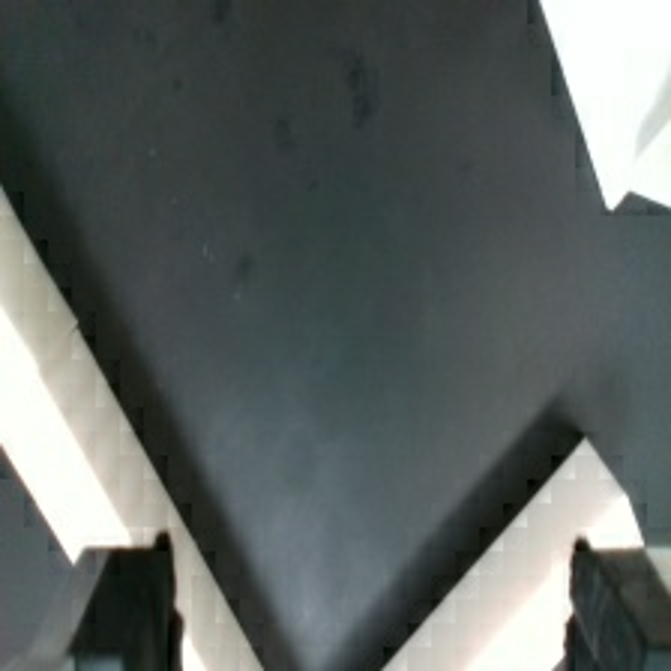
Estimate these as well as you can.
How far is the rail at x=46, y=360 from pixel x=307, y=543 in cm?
10.9 cm
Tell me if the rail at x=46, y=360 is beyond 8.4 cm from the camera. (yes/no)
Yes
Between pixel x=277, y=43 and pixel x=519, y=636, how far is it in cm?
15.9 cm
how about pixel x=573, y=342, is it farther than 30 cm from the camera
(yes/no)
No
